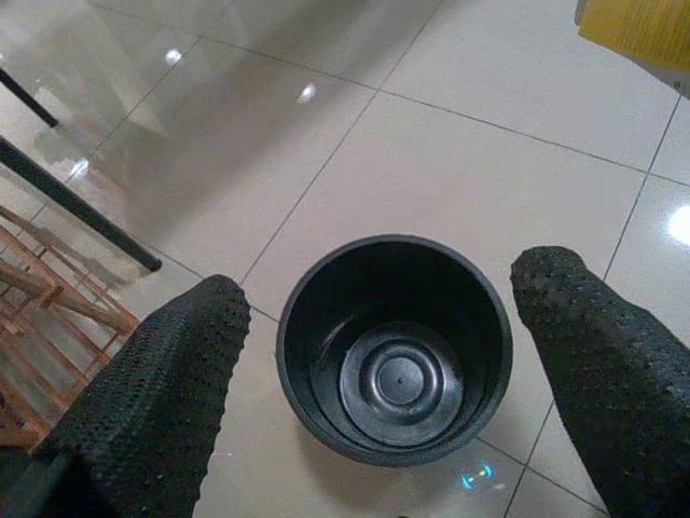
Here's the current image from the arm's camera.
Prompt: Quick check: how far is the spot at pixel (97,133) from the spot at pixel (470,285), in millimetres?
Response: 945 millimetres

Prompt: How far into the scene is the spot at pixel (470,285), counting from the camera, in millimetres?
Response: 500 millimetres

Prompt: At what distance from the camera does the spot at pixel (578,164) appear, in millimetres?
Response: 801 millimetres

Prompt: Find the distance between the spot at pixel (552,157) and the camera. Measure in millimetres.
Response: 816 millimetres

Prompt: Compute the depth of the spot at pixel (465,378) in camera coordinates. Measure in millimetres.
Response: 608 millimetres

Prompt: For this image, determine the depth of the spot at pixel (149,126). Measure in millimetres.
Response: 1003 millimetres

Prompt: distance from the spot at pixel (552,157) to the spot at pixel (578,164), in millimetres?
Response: 46 millimetres

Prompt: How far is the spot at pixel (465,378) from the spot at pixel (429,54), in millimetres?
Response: 715 millimetres

